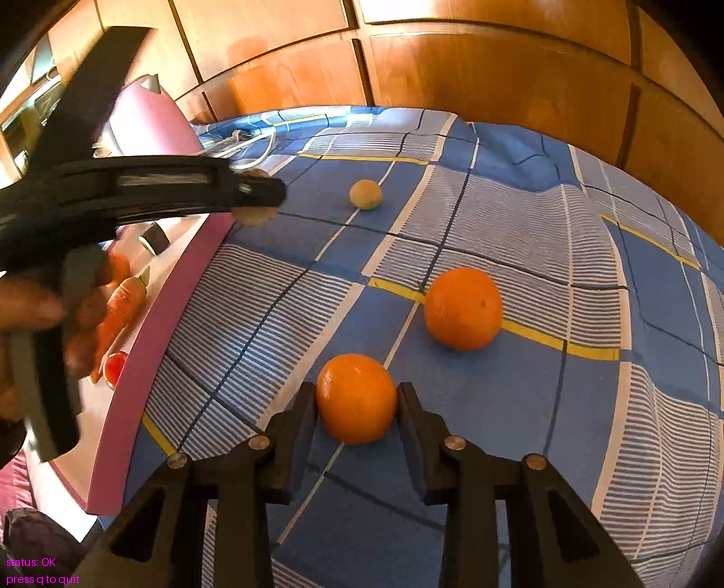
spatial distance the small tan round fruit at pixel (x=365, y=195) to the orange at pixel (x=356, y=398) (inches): 6.4
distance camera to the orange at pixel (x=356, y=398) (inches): 4.1
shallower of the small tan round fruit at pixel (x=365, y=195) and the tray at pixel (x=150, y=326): tray
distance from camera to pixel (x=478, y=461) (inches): 2.6
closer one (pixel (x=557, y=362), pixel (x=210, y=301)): pixel (x=557, y=362)
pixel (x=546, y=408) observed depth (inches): 4.3
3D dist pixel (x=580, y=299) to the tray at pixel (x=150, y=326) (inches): 11.3
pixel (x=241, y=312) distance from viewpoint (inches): 6.9
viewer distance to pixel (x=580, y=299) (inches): 5.3
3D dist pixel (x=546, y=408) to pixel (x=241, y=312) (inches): 7.5
